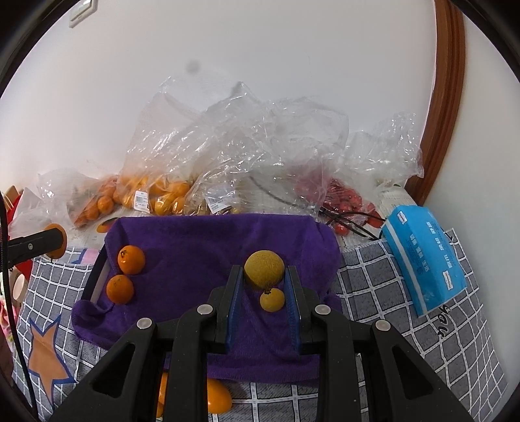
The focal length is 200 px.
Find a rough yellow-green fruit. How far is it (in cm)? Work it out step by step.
Position in the image: (264, 268)
Endpoints: (248, 257), (280, 280)
Size in pixels = sqrt((280 - 248)^2 + (280 - 257)^2) = 39 px
Real size ≈ 2.3 cm
Depth = focal length * real size / size in pixels = 200 * 2.3 / 39 = 11.8 cm
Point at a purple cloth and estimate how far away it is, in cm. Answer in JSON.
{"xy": [192, 254], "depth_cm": 27.0}
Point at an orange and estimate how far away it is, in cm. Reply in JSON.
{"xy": [130, 257], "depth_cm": 22.7}
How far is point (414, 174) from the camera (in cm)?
29.5
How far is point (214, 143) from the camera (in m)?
0.291
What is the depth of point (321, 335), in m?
0.065
